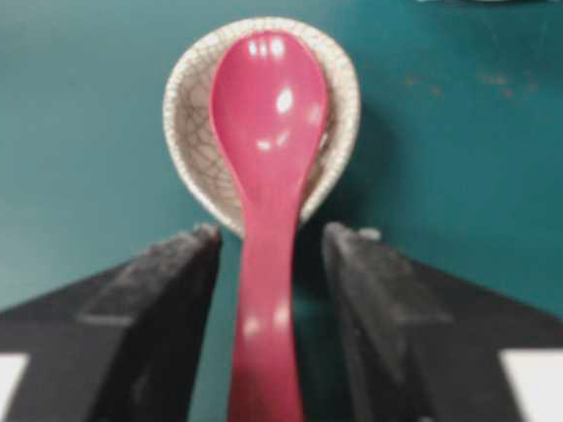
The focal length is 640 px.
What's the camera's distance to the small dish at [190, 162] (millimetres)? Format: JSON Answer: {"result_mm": 201}
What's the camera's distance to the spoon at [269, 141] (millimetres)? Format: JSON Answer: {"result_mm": 202}
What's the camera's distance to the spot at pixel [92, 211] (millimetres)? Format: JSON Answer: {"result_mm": 218}
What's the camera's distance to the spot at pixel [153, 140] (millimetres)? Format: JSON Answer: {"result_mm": 235}
